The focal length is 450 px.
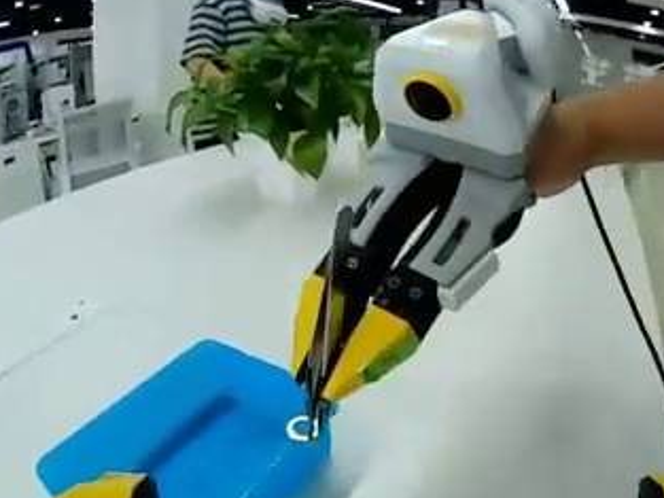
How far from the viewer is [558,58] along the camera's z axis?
156mm

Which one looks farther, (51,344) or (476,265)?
(51,344)

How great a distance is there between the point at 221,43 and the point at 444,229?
1417 mm

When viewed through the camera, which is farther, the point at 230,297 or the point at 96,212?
the point at 96,212

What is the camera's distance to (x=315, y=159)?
70.2cm

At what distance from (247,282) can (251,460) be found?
268 mm

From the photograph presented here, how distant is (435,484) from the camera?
25.3 centimetres

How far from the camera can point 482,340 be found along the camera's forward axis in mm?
397

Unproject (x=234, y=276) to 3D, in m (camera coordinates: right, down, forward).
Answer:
(-0.119, 0.032, 0.538)

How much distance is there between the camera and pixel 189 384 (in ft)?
1.011

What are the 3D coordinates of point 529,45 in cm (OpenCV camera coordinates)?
(7.7, -8.5, 15.7)

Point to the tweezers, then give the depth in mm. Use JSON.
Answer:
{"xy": [325, 323], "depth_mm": 200}

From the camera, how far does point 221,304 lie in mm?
475

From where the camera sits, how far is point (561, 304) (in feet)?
1.478

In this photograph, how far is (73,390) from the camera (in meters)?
0.339

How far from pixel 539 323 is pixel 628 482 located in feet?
0.695

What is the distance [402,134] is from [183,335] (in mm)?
309

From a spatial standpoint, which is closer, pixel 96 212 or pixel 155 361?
pixel 155 361
